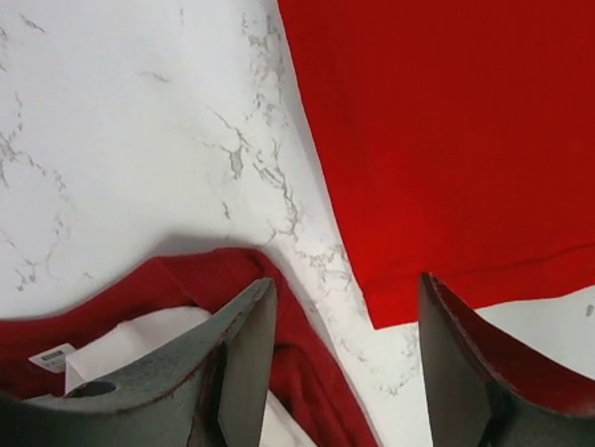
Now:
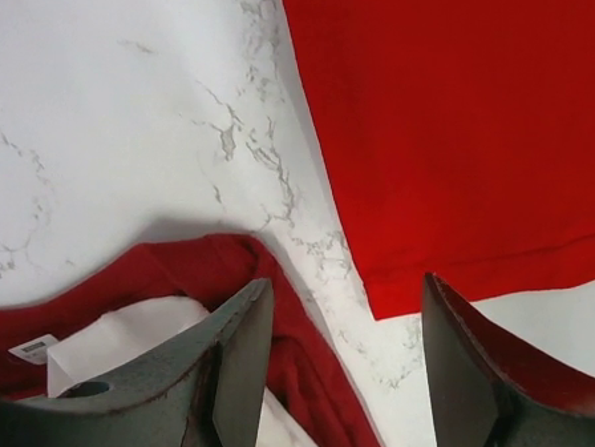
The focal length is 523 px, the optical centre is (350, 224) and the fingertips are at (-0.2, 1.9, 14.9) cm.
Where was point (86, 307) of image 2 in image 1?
[103, 318]
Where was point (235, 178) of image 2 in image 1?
[243, 196]
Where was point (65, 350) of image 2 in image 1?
[83, 358]
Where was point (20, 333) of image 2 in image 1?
[39, 342]
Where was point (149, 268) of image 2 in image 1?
[162, 279]
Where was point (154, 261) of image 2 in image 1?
[167, 273]
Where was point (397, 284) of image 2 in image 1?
[395, 294]
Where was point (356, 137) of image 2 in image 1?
[354, 156]
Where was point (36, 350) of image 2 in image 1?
[54, 359]
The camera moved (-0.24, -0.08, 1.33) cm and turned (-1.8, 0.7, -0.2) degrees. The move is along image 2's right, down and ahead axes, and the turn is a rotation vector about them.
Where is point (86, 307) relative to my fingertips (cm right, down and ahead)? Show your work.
Same point in image 1: (103, 318)
Lens distortion: small
Corrected for the turn = (103, 318) rotated by (1.8, -0.7, 0.2) degrees = (96, 301)
Parallax in x = 96 − 86 = 10 px
Pixels from centre = 96 − 350 = -254 px
Depth = (focal length × move right − pixels from centre × move ahead) / parallax = (523 × (-0.24) − (-254) × 1.33) / 10 = (-125.52 − (-337.82)) / 10 = 212.3 / 10 = 21.2 cm
Right of the camera = (x − centre x) × depth / focal length = (86 − 350) × 21.2 / 523 = -10.7 cm
Down from the camera = (y − centre y) × depth / focal length = (307 − 224) × 21.2 / 523 = 3.4 cm
From the fingertips = (right, down, depth) − fingertips = (-10.7, 3.4, 21.2) − (-0.2, 1.9, 14.9) = (-10.5, 1.5, 6.3) cm
Between the fingers? no
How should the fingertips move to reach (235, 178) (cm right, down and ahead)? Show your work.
Same point in image 1: (243, 196)
Lens distortion: small
Corrected for the turn = (243, 196) rotated by (1.8, -0.7, 0.2) degrees = (236, 179)
Parallax in x = 236 − 235 = 1 px, too small to triangulate
Estimated depth ≈ 18.7 cm
Right of the camera = (x − centre x) × depth / focal length = (235 − 350) × 18.7 / 523 = -4.1 cm
Down from the camera = (y − centre y) × depth / focal length = (178 − 224) × 18.7 / 523 = -1.6 cm
From the fingertips = (right, down, depth) − fingertips = (-4.1, -1.6, 18.7) − (-0.2, 1.9, 14.9) = (-3.9, -3.5, 3.8) cm
Between the fingers? no
